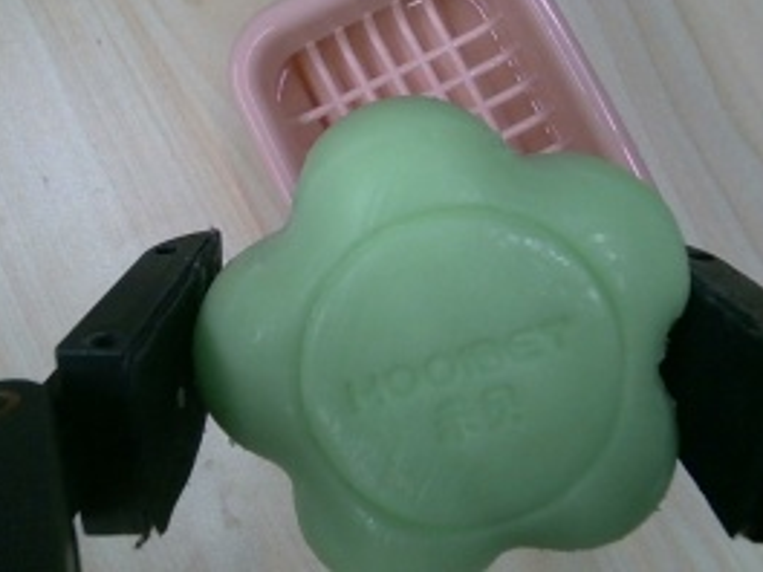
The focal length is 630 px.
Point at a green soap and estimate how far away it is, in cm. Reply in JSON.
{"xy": [432, 333], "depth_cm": 6.9}
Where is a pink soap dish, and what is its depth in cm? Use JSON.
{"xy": [432, 21], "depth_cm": 17.1}
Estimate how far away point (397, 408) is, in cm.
7.0
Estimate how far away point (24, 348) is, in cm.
18.9
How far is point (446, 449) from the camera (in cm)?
7.0
